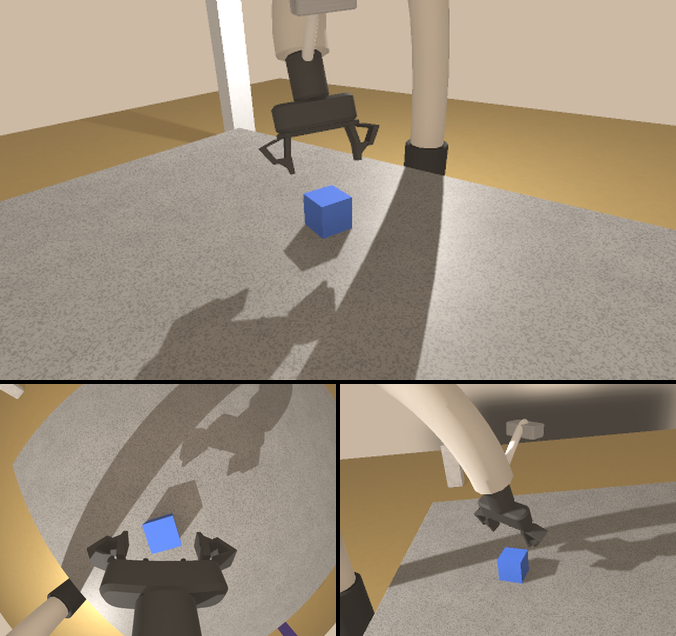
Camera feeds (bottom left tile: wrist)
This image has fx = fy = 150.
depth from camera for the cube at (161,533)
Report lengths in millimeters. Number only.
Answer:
228
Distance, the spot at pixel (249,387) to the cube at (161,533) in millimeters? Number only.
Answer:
403
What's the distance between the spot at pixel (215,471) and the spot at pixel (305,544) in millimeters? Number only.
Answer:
312
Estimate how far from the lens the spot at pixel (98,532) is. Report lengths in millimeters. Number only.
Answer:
280
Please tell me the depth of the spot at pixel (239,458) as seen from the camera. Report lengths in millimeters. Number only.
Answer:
267
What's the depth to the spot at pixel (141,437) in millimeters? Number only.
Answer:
267
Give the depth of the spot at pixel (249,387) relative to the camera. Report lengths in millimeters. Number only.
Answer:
254
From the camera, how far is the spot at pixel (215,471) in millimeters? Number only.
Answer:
270
